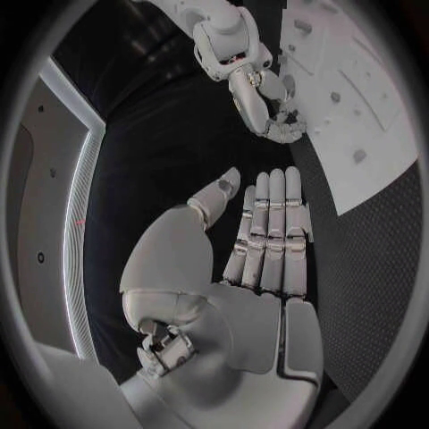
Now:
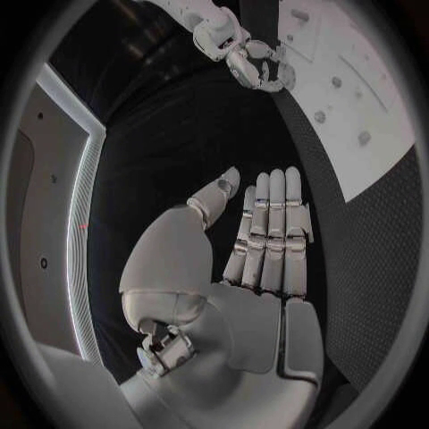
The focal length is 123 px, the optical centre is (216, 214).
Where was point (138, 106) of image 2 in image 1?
[139, 104]
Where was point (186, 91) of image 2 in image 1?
[187, 91]
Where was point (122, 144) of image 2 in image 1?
[122, 141]
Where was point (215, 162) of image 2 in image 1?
[214, 164]
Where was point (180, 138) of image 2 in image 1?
[180, 138]
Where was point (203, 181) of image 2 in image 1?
[201, 183]
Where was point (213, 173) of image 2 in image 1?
[213, 174]
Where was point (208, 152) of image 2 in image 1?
[207, 154]
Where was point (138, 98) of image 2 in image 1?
[139, 96]
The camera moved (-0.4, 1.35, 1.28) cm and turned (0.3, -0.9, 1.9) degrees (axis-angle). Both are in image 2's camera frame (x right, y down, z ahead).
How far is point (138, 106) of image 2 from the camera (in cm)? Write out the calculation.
In image 1: (139, 104)
Lens distortion: too large to triangulate
Depth ≈ 105.4 cm
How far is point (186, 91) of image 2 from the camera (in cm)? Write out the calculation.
In image 1: (187, 91)
Lens distortion: too large to triangulate
Depth ≈ 92.4 cm
